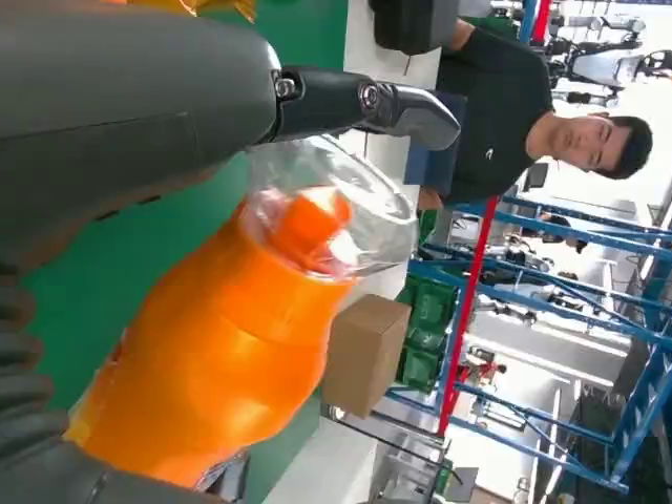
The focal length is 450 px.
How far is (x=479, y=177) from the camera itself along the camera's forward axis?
4.559ft

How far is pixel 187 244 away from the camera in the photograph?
47.8 centimetres

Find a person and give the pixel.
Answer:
[528,117]

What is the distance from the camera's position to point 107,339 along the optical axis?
413mm

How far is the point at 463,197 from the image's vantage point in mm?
1461

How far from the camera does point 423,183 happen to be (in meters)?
1.15

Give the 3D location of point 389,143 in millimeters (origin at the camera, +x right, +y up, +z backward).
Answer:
(118, 241, -994)

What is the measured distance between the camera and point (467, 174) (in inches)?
54.73

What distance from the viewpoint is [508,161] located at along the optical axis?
53.01 inches

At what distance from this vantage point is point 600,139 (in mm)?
1147
